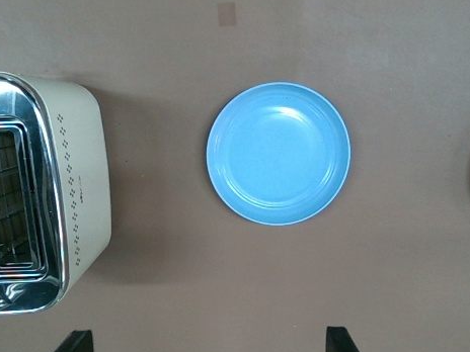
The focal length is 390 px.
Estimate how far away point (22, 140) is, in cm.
37.5
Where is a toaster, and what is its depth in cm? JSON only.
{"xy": [27, 134], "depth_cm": 37.3}
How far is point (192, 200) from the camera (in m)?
0.576
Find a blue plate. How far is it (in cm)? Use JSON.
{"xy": [278, 144], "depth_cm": 55.4}
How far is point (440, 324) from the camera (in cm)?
62.8
